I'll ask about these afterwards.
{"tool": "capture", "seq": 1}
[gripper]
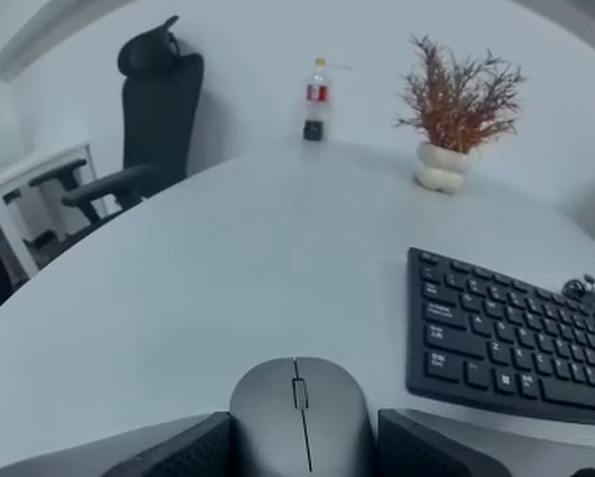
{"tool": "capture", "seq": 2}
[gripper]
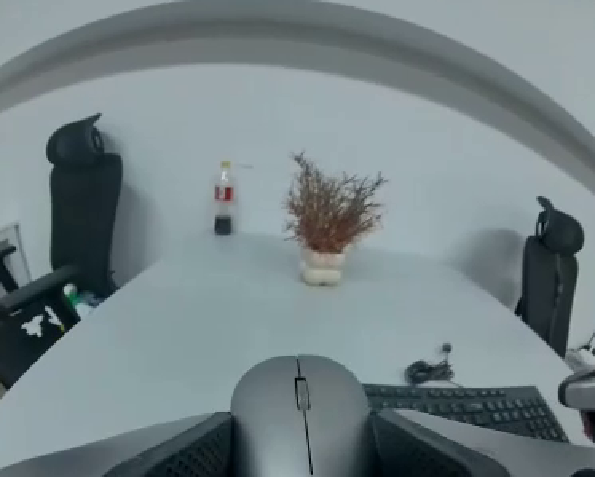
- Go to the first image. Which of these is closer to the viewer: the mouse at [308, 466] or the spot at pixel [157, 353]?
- The mouse at [308, 466]
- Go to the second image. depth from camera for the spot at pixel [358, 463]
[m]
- 0.064 m
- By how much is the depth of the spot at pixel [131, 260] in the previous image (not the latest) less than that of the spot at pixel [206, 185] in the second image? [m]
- 0.664 m
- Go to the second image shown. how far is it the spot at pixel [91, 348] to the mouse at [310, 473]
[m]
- 0.363 m
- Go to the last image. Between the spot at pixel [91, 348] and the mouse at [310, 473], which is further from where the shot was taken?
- The spot at pixel [91, 348]
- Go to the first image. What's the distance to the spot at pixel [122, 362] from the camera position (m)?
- 0.103 m
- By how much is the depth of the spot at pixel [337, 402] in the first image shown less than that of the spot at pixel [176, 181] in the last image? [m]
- 0.761 m
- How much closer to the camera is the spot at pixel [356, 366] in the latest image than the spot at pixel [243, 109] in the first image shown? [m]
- 0.518 m
